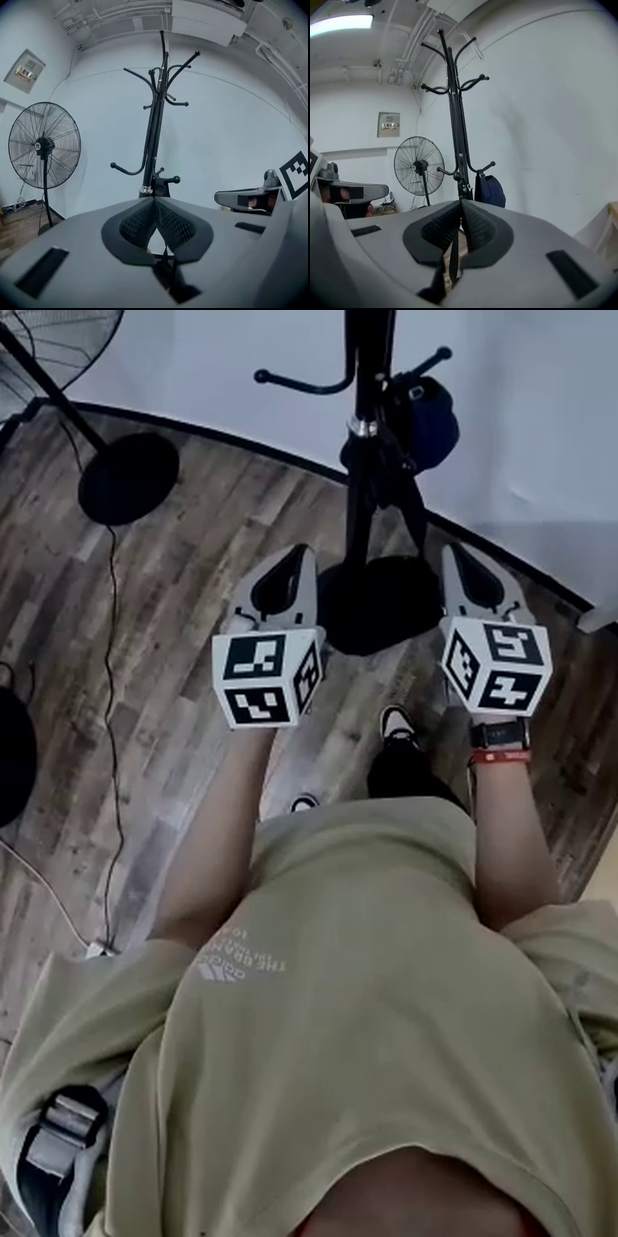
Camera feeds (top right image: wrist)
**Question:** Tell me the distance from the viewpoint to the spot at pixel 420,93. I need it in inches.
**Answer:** 91.7 inches.

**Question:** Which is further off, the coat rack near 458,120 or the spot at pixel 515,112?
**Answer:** The spot at pixel 515,112.

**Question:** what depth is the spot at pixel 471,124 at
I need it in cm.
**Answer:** 92.0 centimeters.

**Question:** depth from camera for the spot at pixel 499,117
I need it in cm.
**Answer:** 68.4 centimeters.

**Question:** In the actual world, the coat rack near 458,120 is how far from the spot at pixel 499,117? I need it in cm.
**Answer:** 49.2 centimeters.

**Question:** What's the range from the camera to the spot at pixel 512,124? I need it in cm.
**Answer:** 61.2 centimeters.

